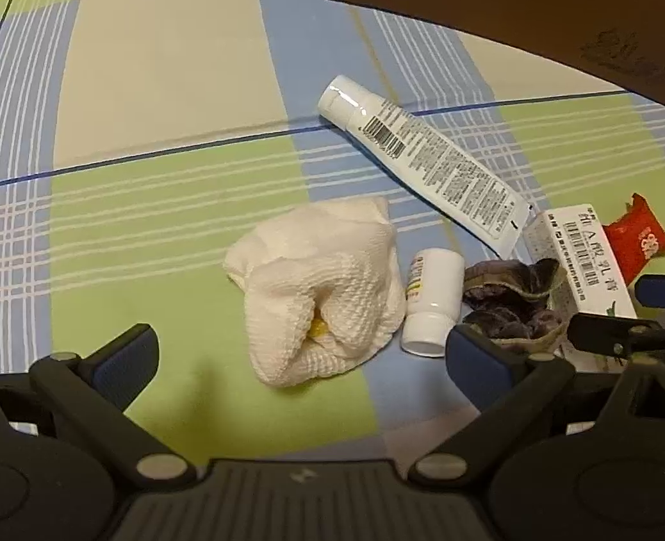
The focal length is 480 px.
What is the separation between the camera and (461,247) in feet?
0.844

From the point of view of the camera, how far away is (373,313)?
19.4 centimetres

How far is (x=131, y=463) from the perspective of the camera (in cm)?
6.3

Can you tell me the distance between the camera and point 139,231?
23.8cm

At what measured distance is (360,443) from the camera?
0.697 ft

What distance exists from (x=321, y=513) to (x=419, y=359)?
0.592ft

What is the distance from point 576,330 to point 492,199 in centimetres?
9.3

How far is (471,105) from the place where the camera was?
0.298 m

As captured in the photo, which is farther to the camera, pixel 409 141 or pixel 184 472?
pixel 409 141

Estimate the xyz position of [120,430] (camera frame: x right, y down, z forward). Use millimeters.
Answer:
(-34, 27, 70)

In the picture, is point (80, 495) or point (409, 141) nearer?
point (80, 495)

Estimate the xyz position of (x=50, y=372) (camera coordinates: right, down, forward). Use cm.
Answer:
(-5.7, 2.2, 8.5)

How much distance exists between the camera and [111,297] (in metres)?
0.223

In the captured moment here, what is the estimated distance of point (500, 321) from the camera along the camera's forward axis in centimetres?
21.1

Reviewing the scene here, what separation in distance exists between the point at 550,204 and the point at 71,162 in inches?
11.50

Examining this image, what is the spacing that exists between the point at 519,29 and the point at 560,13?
3.7cm

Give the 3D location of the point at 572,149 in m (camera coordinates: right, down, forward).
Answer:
(0.169, -0.080, 0.297)

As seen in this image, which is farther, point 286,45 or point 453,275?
point 286,45

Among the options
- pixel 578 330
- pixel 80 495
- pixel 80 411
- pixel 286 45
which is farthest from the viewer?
pixel 286 45

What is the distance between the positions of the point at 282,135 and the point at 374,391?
15.2 centimetres

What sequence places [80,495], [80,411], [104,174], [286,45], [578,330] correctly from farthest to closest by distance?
[286,45], [104,174], [578,330], [80,411], [80,495]

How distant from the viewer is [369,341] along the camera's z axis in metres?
0.209

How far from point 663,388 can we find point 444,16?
0.321 metres
